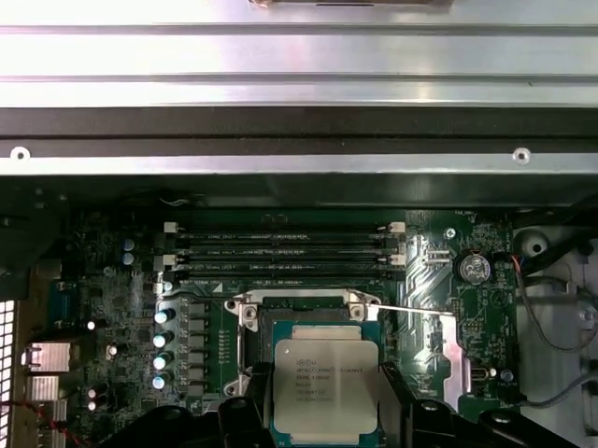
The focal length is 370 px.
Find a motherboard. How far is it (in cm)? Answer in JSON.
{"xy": [185, 298], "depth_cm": 24.2}
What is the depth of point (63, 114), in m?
0.10
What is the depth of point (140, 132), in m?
0.10
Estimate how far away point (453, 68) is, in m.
0.28
